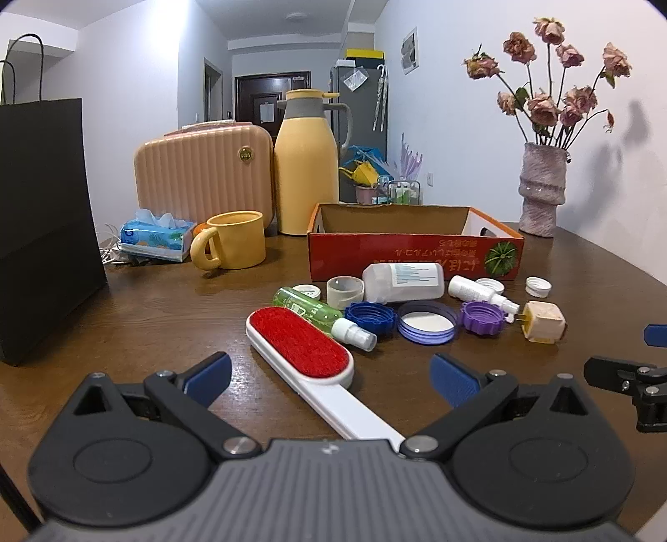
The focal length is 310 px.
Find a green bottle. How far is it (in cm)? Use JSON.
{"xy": [327, 319], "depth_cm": 30.3}
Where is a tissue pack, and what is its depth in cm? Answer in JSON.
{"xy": [158, 242], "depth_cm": 49.6}
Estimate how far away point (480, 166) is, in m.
1.33
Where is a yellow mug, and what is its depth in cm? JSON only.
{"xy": [234, 234], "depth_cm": 46.3}
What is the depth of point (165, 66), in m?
2.03
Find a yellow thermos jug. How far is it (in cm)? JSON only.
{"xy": [307, 151], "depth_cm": 58.4}
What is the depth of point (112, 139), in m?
2.22
